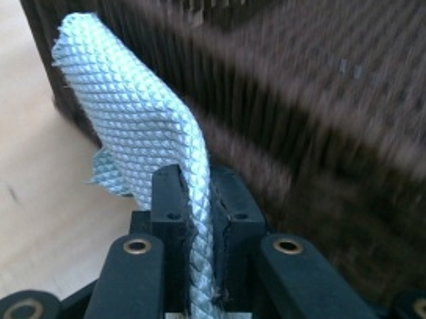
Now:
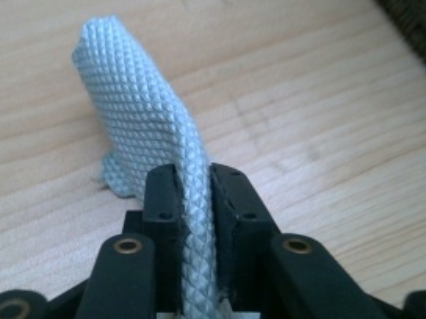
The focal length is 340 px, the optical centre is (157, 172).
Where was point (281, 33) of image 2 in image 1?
[64, 220]
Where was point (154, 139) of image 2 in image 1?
moved
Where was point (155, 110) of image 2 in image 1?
moved
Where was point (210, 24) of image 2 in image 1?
[3, 227]
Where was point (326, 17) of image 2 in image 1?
[100, 195]
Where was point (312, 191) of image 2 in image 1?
out of view
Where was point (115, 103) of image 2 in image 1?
moved
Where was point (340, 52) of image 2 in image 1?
[114, 225]
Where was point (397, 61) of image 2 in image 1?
hidden
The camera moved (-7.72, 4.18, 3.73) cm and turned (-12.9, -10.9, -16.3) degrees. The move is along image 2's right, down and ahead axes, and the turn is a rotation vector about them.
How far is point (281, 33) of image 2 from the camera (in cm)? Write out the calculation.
Match in image 1: (64, 220)
Lens distortion: small
Without the rotation = (64, 220) rotated by (12.9, 10.9, 16.3) degrees = (132, 125)
Shift in x = 132 - 281 = -149 px
Pixels from centre = 132 - 157 = -25 px
Depth = (focal length · move right - pixels from centre · move ahead) / shift = (340 · (-7.72) - (-25) · 3.73) / (-149) = (-2624.8 - (-93.25)) / (-149) = -2531.55 / (-149) = 17.0 cm
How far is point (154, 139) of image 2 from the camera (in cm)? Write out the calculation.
Match in image 1: it moved, so can't triangulate
Estimated depth ≈ 10.8 cm
